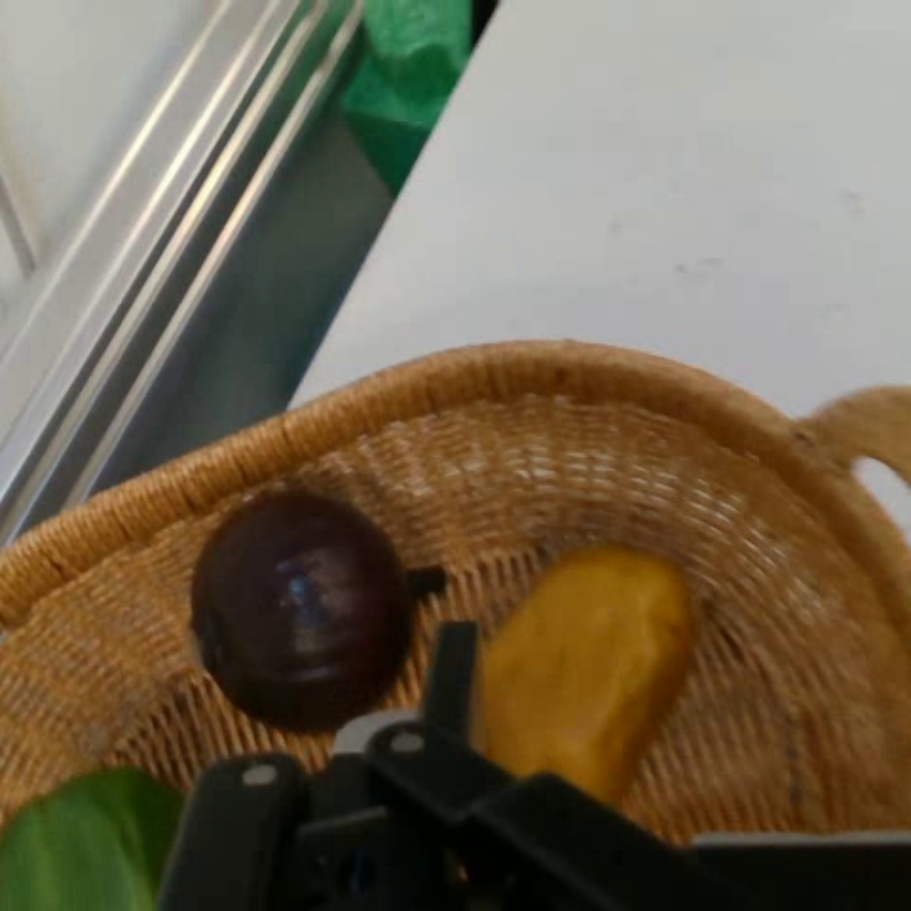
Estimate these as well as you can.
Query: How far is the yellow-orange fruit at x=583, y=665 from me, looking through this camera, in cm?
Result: 34.2 centimetres
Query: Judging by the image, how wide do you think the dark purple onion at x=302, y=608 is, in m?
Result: 0.076 metres
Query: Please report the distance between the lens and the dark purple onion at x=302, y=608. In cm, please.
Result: 35.2 centimetres
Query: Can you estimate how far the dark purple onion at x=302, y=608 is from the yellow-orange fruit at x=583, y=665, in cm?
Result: 8.7 centimetres
